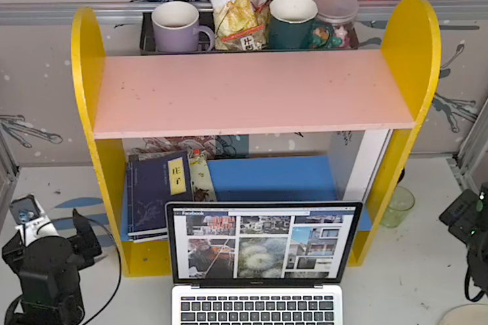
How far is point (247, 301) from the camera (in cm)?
85.5
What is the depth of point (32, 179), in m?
1.223
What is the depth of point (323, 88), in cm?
78.3
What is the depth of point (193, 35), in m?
0.836
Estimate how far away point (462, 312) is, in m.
0.955
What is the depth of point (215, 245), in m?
0.785
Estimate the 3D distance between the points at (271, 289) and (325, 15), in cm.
49.5
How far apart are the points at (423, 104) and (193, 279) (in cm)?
46.6
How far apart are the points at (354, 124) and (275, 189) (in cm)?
28.8
